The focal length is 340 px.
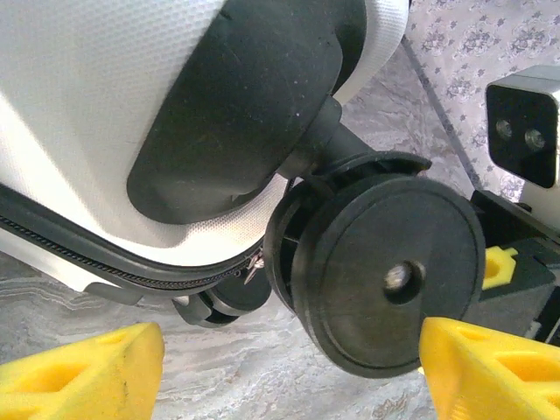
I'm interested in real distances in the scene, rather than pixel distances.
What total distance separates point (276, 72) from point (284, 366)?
251 mm

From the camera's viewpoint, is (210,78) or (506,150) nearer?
(210,78)

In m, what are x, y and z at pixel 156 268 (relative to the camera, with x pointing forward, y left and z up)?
(0.126, 0.047, -0.021)

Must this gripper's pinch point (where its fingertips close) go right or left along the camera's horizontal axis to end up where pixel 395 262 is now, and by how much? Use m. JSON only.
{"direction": "right", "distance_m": 0.030}

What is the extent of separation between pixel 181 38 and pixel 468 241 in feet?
0.311

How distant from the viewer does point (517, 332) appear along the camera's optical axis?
0.420 feet

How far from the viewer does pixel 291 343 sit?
0.283 m

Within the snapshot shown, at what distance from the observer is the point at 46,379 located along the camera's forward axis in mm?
70

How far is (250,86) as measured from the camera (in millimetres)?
72

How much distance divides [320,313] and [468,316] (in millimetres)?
55

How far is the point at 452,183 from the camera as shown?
0.573 m

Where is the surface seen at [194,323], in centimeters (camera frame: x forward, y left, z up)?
(22.3, 5.8, -7.4)

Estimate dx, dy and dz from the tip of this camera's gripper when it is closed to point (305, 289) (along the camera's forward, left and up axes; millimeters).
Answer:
(-4, -4, 15)

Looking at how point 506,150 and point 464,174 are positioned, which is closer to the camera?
point 506,150

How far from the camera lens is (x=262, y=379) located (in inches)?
10.12

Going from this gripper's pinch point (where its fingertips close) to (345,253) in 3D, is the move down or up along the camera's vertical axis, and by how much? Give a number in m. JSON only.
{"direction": "up", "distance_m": 0.024}

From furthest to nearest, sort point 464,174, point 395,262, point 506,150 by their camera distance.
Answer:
point 464,174 → point 506,150 → point 395,262

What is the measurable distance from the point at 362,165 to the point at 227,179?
3.9 centimetres

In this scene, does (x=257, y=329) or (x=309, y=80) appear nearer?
(x=309, y=80)

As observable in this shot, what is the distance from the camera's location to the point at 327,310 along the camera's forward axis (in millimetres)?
91

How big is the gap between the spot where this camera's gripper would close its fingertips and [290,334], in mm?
204

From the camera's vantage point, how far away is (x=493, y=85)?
151 mm

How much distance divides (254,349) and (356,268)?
19.9 cm

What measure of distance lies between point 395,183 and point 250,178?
37mm

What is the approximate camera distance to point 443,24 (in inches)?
27.29

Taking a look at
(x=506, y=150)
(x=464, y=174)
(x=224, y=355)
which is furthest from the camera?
(x=464, y=174)

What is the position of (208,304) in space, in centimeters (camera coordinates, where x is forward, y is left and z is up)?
(20.9, 4.6, -5.7)
